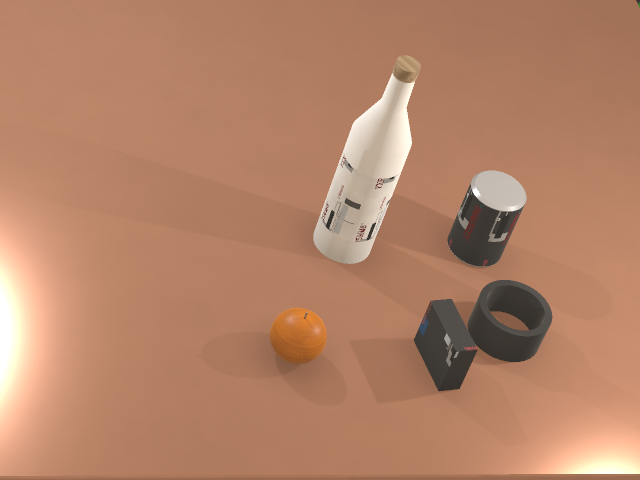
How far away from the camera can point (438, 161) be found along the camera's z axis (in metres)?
2.701

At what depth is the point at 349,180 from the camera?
95.43 inches

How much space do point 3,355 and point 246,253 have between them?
36.6 centimetres

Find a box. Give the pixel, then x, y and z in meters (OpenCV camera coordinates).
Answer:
[445,344], at (0.150, 0.125, 2.366)

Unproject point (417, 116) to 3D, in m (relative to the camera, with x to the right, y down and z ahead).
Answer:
(0.136, -0.172, 2.759)

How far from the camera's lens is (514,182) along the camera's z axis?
2534 millimetres

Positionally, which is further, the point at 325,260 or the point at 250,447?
the point at 325,260

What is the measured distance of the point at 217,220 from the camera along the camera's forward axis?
250.4 cm

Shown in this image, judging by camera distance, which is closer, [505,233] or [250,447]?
[250,447]

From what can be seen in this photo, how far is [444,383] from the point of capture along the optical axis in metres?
2.382

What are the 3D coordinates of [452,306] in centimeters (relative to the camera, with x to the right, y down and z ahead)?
(16.0, 8.0, 239.4)

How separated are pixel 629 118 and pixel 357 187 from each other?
0.623 m

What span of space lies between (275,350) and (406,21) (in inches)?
29.53

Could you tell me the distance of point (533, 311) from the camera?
98.21 inches

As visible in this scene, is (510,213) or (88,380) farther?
(510,213)

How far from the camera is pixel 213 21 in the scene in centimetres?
279.2

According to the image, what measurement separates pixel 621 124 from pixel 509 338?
56.2 cm

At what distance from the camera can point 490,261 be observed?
2562mm
